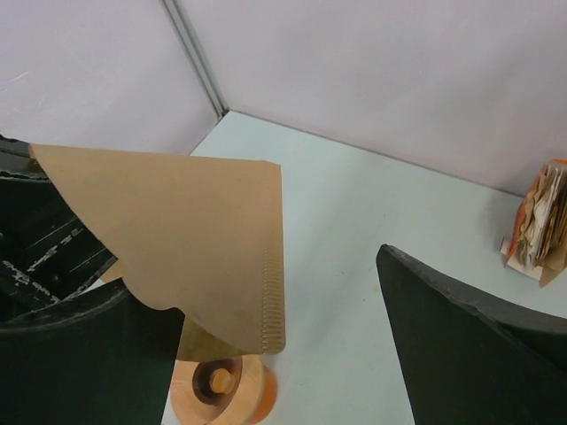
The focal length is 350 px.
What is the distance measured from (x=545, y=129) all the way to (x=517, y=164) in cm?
8.2

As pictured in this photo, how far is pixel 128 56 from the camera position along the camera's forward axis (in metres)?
0.709

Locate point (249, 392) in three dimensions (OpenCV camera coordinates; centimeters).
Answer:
(-4.4, 20.8, 40.1)

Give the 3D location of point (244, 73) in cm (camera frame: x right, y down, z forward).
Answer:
(-9.9, -32.3, 78.9)

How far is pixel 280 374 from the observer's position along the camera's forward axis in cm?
54.0

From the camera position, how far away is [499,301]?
0.086 m

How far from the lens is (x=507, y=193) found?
2.050 feet

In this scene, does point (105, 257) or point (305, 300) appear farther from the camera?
point (305, 300)

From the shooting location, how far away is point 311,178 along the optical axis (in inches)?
29.17

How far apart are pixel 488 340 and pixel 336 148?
2.389 ft

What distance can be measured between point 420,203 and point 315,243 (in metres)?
0.212

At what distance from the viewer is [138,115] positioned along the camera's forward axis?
77.9 cm

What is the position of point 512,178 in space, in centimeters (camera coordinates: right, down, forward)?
(39.4, -6.3, 60.0)

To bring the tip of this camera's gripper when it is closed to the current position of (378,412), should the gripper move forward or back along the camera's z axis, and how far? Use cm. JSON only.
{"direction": "forward", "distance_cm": 33.5}

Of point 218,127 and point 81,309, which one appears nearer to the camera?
point 81,309

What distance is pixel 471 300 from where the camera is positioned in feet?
0.284

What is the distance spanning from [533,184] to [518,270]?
13.7 cm

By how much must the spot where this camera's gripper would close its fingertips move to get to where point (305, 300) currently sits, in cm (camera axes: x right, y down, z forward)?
(3.2, 13.1, 44.7)

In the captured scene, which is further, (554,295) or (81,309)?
(554,295)

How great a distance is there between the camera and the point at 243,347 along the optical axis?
105 mm

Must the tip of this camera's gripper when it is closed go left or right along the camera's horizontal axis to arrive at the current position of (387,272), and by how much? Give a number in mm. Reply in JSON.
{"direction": "right", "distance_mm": 41}

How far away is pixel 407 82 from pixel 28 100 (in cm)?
64.9

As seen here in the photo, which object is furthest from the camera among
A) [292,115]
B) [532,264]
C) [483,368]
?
[292,115]

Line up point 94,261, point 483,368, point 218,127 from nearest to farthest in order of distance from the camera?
1. point 483,368
2. point 94,261
3. point 218,127

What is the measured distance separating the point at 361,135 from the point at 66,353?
0.720 meters

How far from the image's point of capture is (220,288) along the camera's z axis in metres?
0.112

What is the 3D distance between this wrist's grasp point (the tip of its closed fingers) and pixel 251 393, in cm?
31.8
